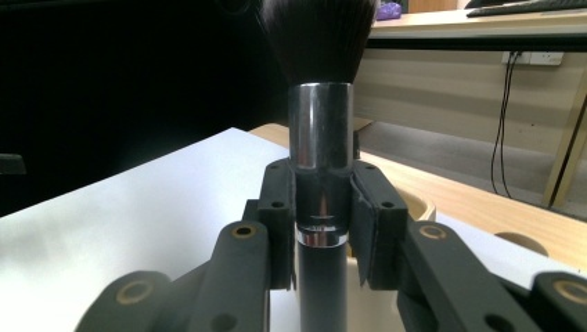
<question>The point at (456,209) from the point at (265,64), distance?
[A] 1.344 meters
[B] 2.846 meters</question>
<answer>[A] 1.344 meters</answer>
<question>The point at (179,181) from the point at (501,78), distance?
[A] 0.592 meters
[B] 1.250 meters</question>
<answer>[B] 1.250 meters</answer>
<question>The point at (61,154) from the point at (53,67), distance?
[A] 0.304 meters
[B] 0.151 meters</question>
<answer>[A] 0.304 meters</answer>
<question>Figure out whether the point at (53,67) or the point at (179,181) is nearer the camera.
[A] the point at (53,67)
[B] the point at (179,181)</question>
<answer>[B] the point at (179,181)</answer>
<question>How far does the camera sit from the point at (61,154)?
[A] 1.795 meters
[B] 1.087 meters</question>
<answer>[B] 1.087 meters</answer>
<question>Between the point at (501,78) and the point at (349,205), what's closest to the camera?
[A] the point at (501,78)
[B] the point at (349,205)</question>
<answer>[B] the point at (349,205)</answer>
